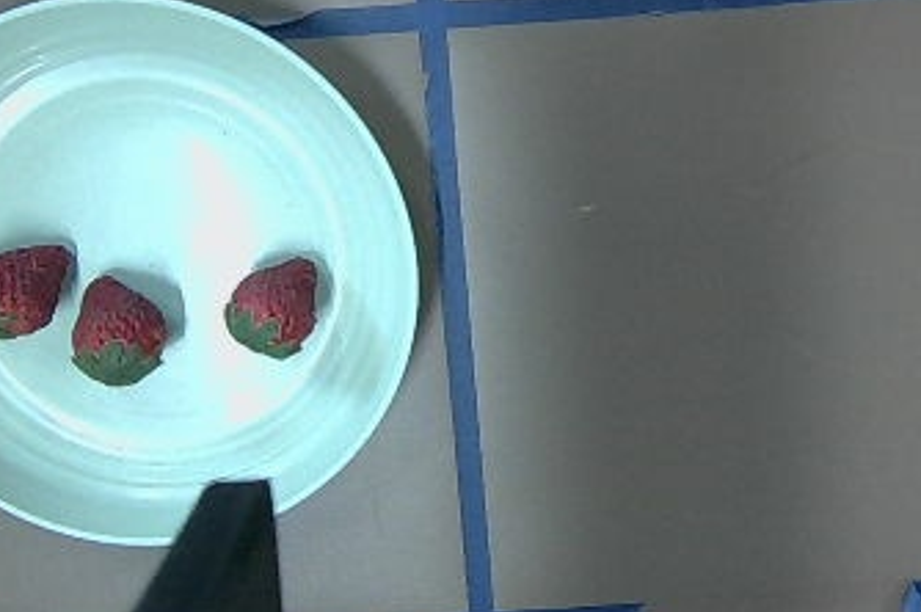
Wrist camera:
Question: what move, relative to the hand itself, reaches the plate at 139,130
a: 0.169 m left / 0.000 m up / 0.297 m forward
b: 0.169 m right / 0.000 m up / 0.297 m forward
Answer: a

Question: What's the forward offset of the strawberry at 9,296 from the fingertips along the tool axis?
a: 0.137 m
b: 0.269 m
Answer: b

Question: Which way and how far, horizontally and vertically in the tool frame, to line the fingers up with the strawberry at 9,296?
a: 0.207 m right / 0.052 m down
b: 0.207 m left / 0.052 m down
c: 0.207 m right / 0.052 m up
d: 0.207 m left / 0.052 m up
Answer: b

